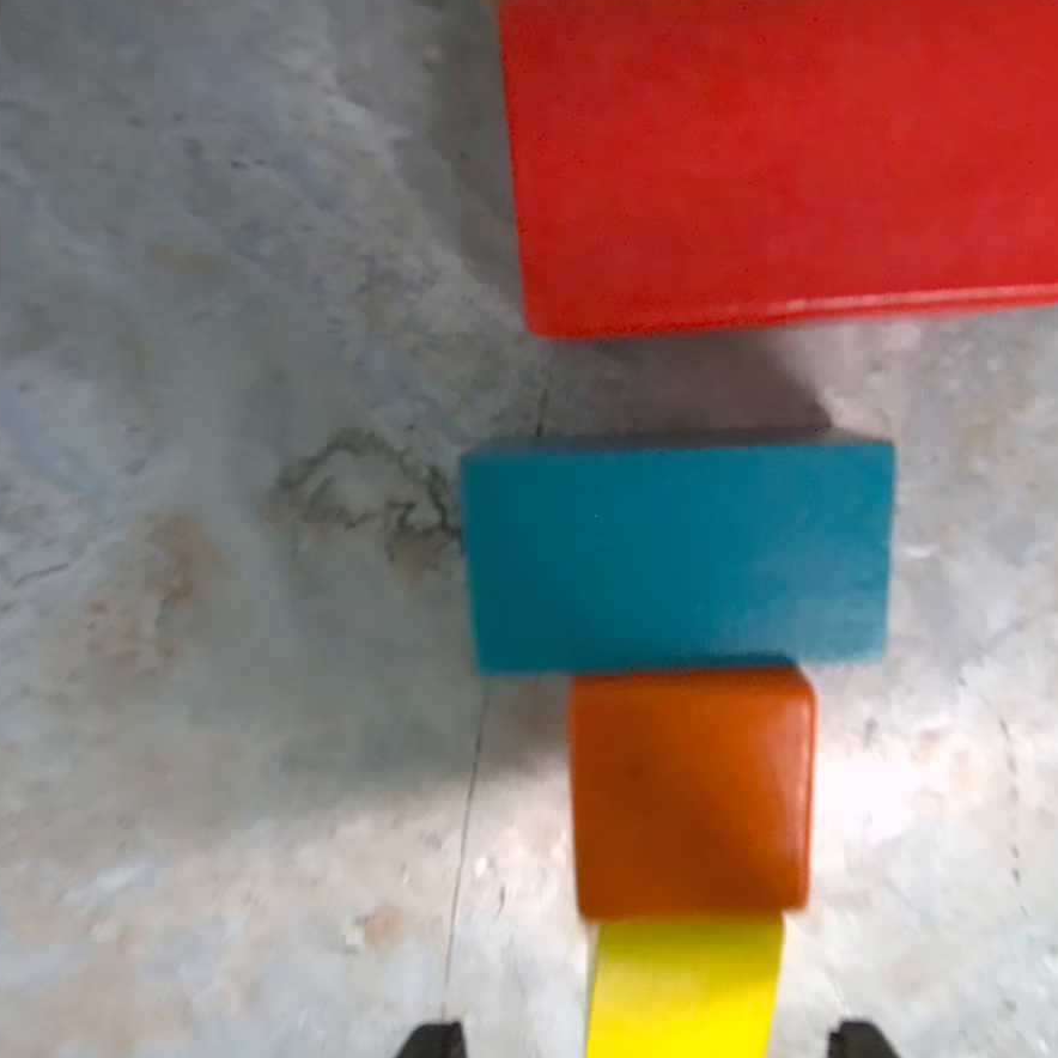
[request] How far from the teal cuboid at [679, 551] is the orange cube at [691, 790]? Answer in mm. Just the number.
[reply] 27
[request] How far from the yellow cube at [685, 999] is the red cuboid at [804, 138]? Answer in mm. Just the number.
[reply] 96
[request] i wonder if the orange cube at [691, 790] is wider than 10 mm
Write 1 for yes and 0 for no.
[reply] 1
